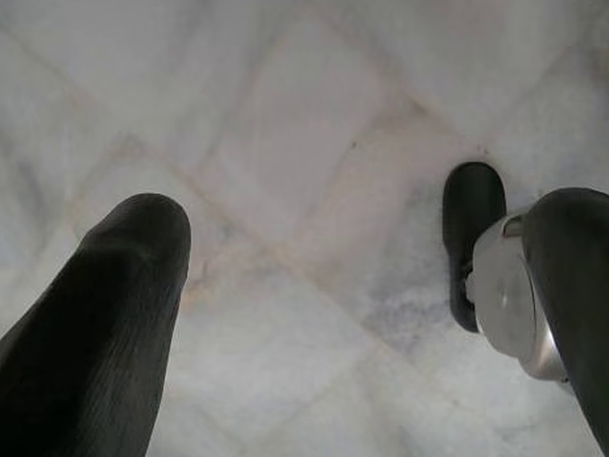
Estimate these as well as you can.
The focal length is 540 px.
What's the range from the camera to the spot at pixel [390, 69] in cm? Roughly is fine.
Approximately 59 cm
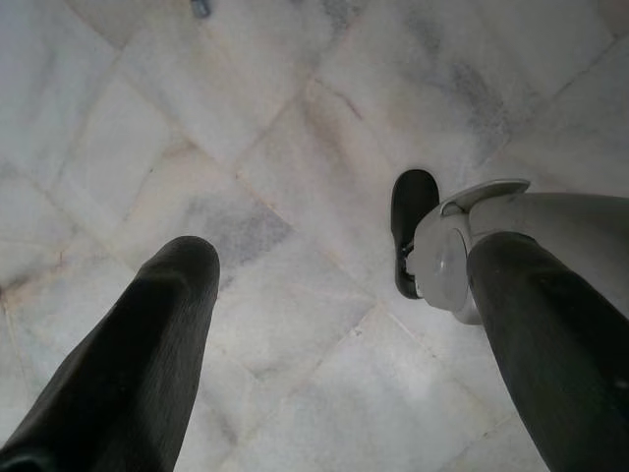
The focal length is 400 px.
What's the range from the camera to the spot at pixel [110, 81] in cm? Roughly is fine.
Approximately 64 cm
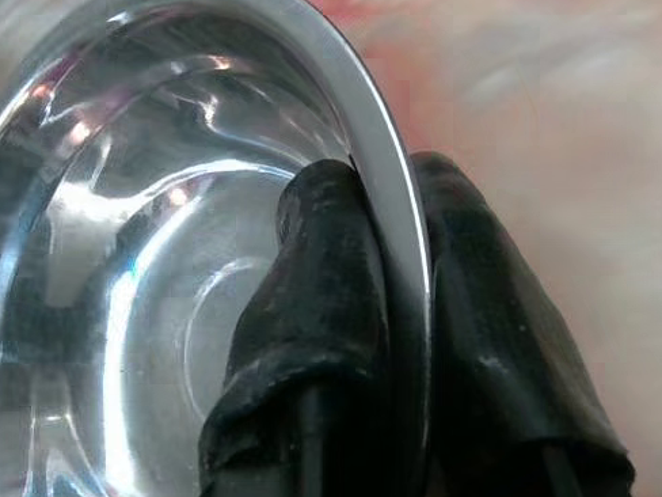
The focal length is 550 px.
What's the range from the camera to the spot at pixel [441, 288] in cm? Roughly is fine.
Approximately 6 cm
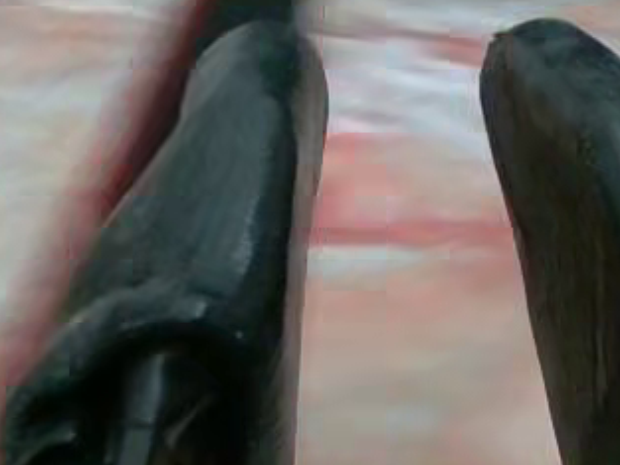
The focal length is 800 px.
What's the range from the camera to the spot at pixel [84, 95] in cm? Roughly is fine.
Approximately 45 cm
